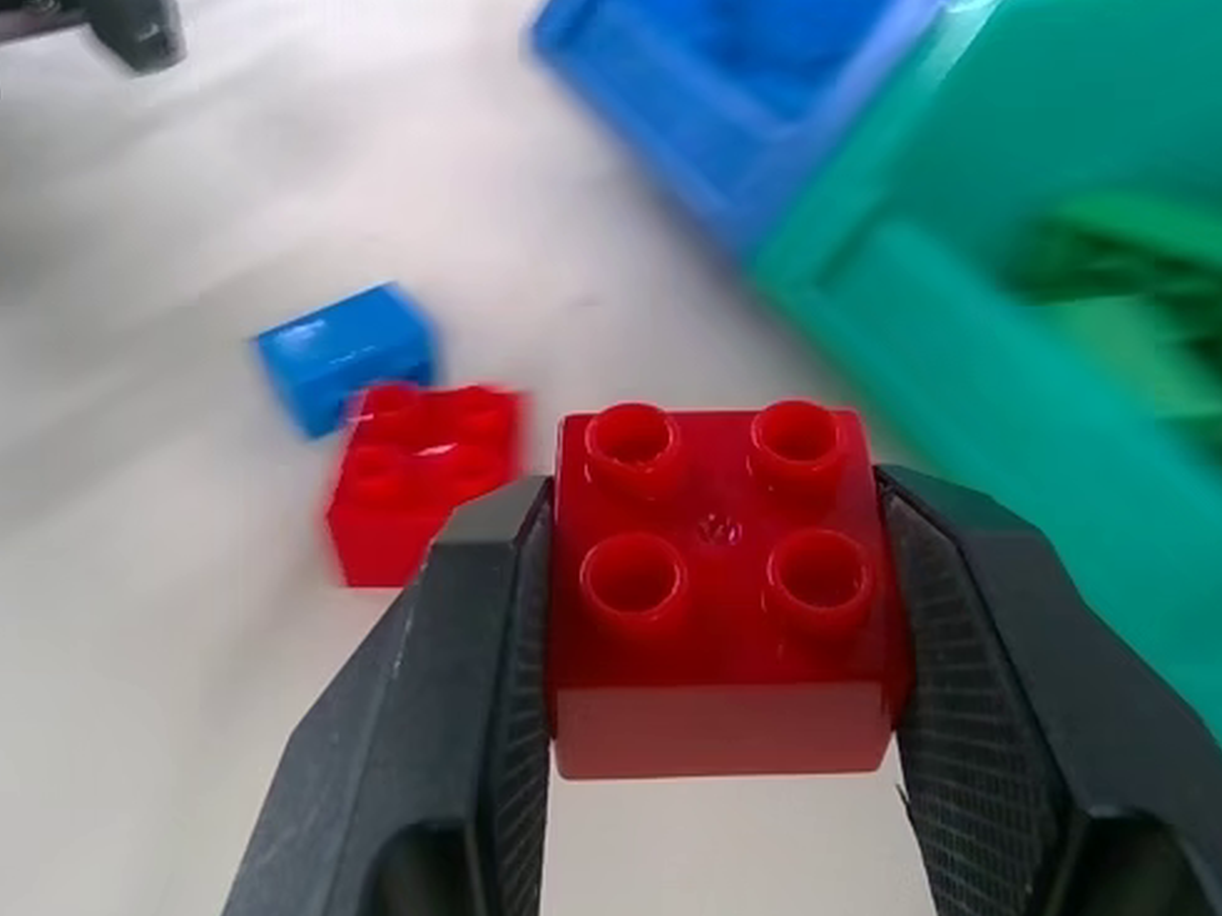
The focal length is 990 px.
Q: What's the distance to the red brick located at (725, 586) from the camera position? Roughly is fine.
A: 9 cm
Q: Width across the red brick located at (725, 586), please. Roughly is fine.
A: 3 cm
